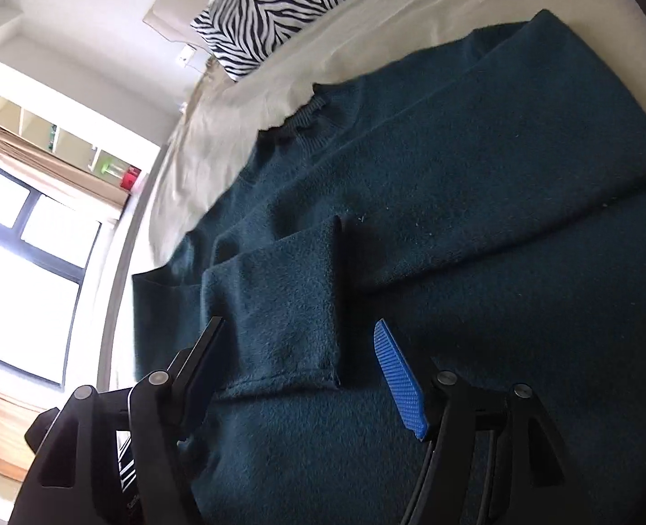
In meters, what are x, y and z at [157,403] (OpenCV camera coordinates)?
(-0.043, 0.039, 0.059)

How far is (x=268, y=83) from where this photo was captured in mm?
423

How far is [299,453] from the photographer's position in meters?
0.149

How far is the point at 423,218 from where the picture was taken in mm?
152

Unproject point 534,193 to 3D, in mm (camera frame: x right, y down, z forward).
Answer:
(110, -34, 111)

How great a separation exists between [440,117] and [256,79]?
1.590 ft

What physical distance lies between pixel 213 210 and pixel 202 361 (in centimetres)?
30.3

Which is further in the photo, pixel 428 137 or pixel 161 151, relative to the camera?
pixel 161 151

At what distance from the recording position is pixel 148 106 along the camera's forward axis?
1.638m

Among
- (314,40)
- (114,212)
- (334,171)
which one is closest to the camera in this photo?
(334,171)

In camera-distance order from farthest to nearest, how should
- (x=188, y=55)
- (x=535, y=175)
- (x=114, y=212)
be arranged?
(x=114, y=212)
(x=188, y=55)
(x=535, y=175)

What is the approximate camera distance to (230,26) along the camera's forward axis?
0.476 metres

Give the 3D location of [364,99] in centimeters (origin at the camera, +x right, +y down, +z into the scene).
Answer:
(4.1, -14.9, 22.6)

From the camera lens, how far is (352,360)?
15.5 centimetres

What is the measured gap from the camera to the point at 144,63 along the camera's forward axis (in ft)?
4.395

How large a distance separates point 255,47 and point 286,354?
681 millimetres

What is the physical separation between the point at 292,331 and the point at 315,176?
129 millimetres

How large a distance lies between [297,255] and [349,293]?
4.8 centimetres

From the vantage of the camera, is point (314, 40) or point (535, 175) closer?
point (535, 175)

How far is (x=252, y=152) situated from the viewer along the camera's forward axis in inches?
12.62

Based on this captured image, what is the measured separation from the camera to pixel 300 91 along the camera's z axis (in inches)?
12.52

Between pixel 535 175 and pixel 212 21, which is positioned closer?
pixel 535 175

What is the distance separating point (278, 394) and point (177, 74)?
221.9 cm
